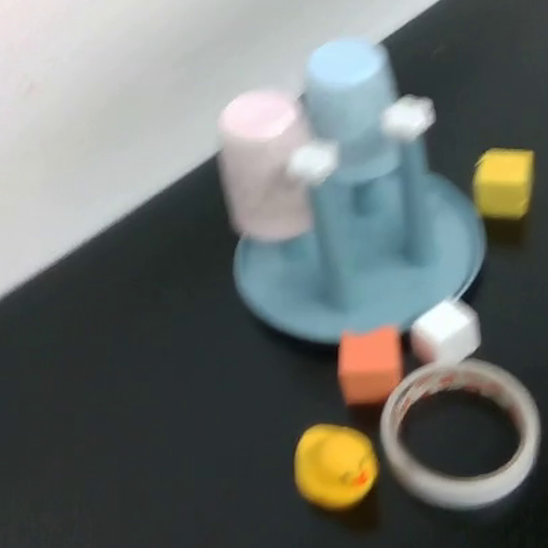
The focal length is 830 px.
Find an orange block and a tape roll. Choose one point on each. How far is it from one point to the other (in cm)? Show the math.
Orange block: pixel (372, 365), depth: about 52.9 cm
Tape roll: pixel (477, 376), depth: about 53.1 cm
Gap in the image plane: about 6.7 cm
Depth gap = 53.1 - 52.9 = 0.2 cm
Straight-line distance = sqrt(gap in the image plane^2 + depth gap^2) = sqrt(6.7^2 + 0.2^2) = 6.7 cm
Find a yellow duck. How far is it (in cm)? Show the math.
Position in the image: (335, 458)
Opposite edges: (330, 509), (341, 426)
Apparent span = sqrt((341 - 330)^2 + (509 - 426)^2) = 84 px
Real span: about 4.9 cm
Distance = focal length * real span / apparent span = 830 * 4.9 / 84 = 48.4 cm
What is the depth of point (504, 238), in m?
0.640
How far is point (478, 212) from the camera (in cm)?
66.9
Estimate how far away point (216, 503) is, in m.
0.511
